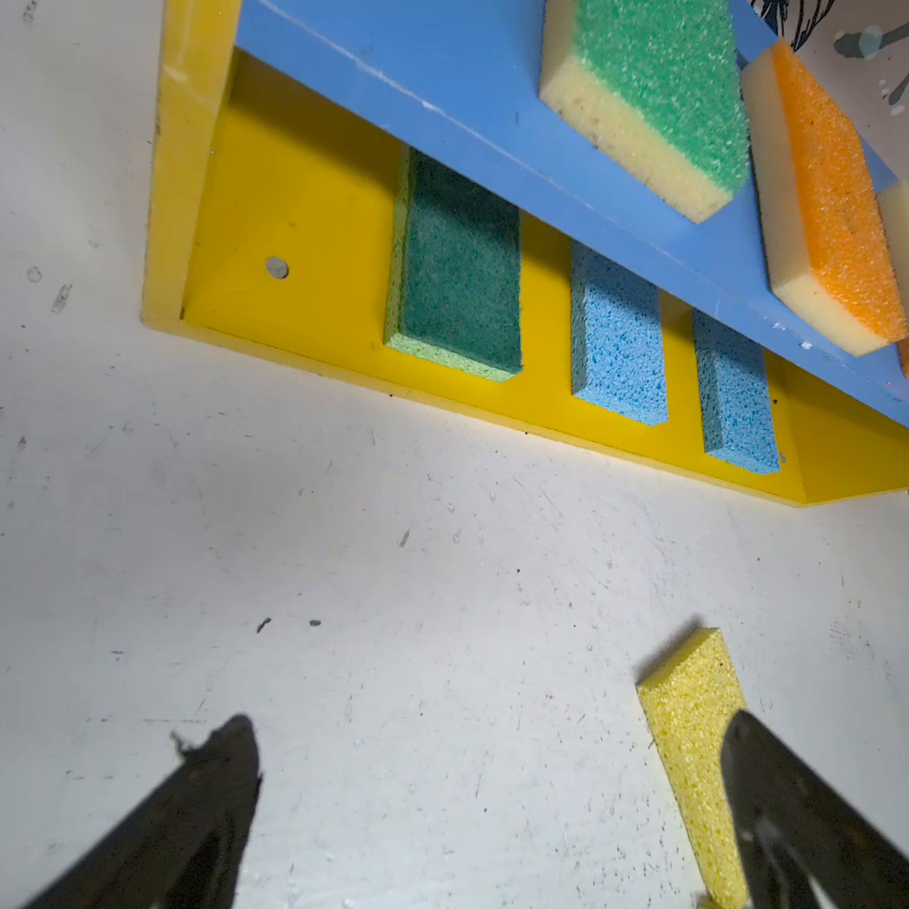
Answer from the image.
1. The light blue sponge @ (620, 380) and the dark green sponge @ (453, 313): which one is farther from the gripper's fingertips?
The light blue sponge.
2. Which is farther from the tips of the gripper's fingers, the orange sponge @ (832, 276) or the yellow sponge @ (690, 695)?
The yellow sponge.
